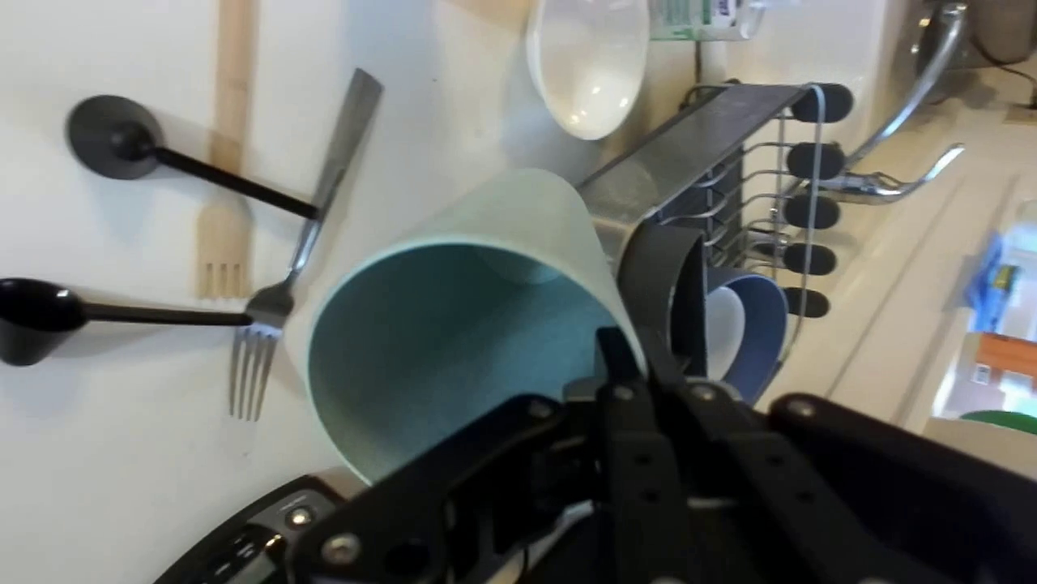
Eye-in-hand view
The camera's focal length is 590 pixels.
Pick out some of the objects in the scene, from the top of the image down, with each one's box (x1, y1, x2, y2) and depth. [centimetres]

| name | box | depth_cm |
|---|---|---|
| white bowl | [526, 0, 650, 140] | 46.2 |
| chrome faucet | [818, 2, 968, 205] | 82.0 |
| metal fork | [229, 69, 382, 421] | 32.8 |
| metal dish rack | [578, 84, 826, 360] | 41.7 |
| black measuring spoon | [66, 95, 318, 220] | 24.8 |
| black measuring spoon | [0, 278, 252, 367] | 25.1 |
| white bowl | [706, 286, 746, 380] | 51.5 |
| black kitchen scale | [156, 475, 344, 584] | 32.8 |

